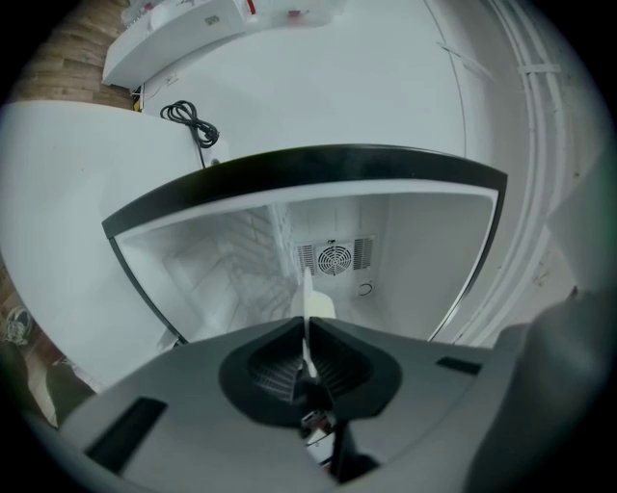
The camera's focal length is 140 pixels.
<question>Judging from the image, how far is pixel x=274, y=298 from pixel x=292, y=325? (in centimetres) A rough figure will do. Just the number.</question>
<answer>34</answer>
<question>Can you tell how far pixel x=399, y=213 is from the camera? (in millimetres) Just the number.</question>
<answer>263</answer>
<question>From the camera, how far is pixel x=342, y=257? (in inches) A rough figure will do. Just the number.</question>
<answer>13</answer>
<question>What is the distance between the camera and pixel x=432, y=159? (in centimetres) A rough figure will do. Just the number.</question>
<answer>7</answer>
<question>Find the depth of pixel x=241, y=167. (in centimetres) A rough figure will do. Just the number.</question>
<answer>7</answer>
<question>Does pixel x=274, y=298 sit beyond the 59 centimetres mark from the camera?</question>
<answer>no</answer>
